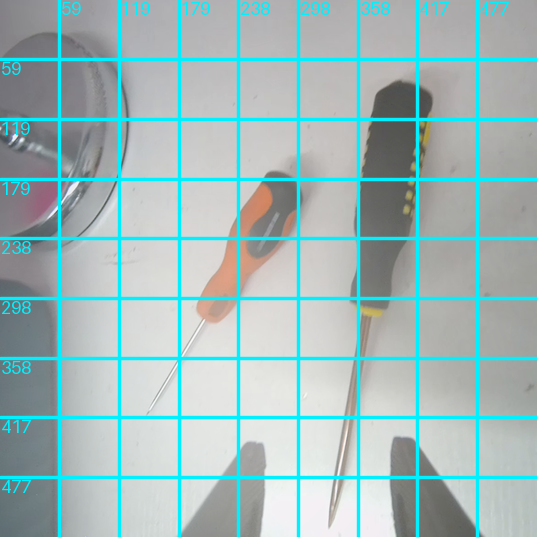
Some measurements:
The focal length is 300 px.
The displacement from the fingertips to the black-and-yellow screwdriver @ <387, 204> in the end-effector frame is 3.2 cm to the right, 5.6 cm up and 6.3 cm forward.
